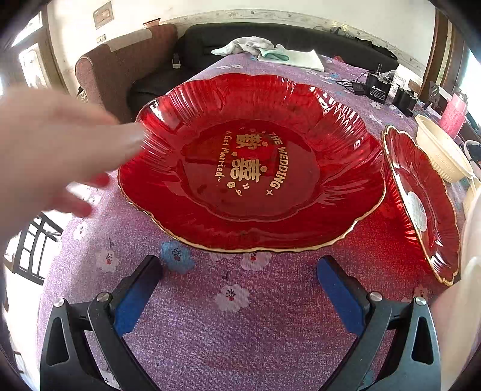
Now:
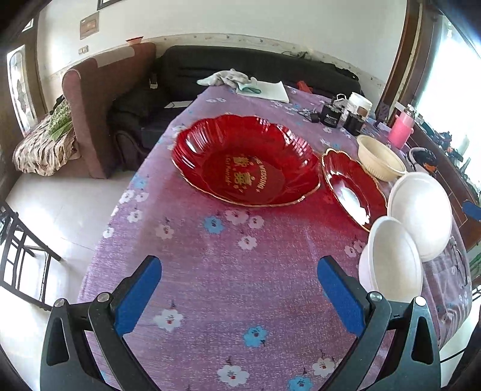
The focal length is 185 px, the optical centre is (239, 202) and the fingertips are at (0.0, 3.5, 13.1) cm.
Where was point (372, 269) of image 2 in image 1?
out of view
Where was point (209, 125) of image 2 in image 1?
[200, 88]
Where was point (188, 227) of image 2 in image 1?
[138, 257]
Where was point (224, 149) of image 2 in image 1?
[222, 123]
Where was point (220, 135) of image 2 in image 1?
[217, 102]
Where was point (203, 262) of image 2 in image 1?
[151, 319]
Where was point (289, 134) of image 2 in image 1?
[328, 97]
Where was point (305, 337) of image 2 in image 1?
out of view
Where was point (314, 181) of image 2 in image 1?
[373, 183]
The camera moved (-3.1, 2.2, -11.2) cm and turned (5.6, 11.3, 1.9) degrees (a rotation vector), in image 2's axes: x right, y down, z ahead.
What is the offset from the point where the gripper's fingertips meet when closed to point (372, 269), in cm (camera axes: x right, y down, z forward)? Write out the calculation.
Same point in image 1: out of view, so can't triangulate
Depth by eye ~ 14.0 cm
Right of the camera ~ 13.1 cm
Down from the camera ~ 6.6 cm
Offset = (right, down, depth) - fingertips = (13.1, 6.6, 14.0) - (0.0, 3.5, 13.1) = (13.1, 3.1, 0.9) cm
Between the fingers? no
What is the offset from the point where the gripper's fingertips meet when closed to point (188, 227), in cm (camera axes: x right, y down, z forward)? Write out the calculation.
Same point in image 1: (138, 257)
Lens distortion: too large to triangulate
Depth by eye ~ 20.2 cm
Right of the camera = (x - centre x) * depth / focal length = (188 - 239) * 20.2 / 185 = -5.6 cm
Down from the camera = (y - centre y) * depth / focal length = (227 - 202) * 20.2 / 185 = 2.7 cm
Offset = (right, down, depth) - fingertips = (-5.6, 2.7, 20.2) - (0.0, 3.5, 13.1) = (-5.6, -0.8, 7.1) cm
Between the fingers? no
